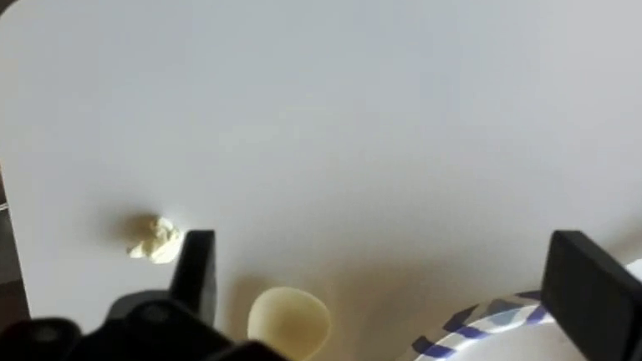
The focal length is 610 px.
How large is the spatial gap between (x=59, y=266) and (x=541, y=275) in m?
0.221

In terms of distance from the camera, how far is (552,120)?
0.250 metres

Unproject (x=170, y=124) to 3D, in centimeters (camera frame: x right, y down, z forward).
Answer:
(-6.5, -2.4, 26.0)

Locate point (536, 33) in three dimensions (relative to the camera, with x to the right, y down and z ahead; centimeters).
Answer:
(8.0, -5.5, 23.9)

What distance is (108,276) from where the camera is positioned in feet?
0.942

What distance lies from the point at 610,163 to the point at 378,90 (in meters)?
0.095

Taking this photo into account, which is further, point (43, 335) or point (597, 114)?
point (597, 114)

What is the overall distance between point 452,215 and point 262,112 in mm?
91

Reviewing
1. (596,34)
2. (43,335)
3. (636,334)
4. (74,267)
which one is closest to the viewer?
(43,335)

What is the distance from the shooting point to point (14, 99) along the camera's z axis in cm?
26.1

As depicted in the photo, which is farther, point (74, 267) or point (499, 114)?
point (74, 267)

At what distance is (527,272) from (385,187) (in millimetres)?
71

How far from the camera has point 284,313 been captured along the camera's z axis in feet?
0.907

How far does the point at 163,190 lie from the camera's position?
0.270 m

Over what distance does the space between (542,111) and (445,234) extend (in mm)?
63

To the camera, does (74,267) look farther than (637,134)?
Yes

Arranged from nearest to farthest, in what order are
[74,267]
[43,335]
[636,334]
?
[43,335]
[636,334]
[74,267]

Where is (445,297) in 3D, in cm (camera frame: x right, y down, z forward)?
(5.5, 5.2, 27.8)

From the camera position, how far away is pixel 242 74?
251mm

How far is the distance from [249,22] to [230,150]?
55 millimetres

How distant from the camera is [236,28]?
0.245 m

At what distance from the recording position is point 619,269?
140mm

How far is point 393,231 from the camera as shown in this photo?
0.884ft
